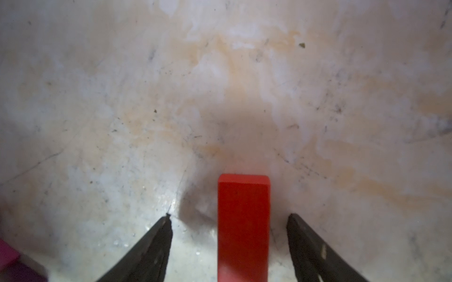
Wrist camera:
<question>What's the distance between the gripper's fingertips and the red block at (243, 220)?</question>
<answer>Around 0.5 inches</answer>
